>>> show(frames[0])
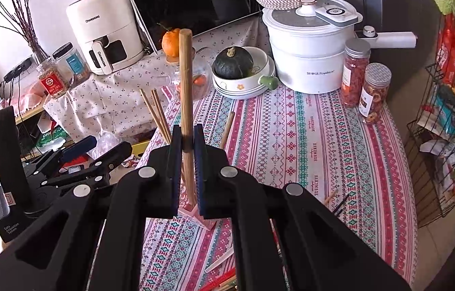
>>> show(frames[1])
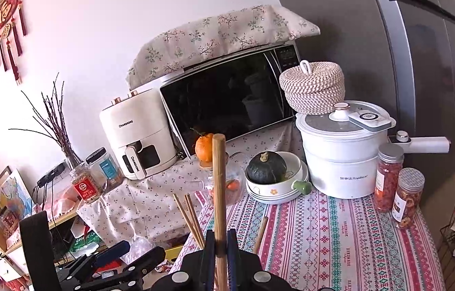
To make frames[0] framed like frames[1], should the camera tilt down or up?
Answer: Up
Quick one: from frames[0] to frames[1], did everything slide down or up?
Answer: Down
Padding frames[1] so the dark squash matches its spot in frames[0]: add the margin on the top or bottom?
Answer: Bottom
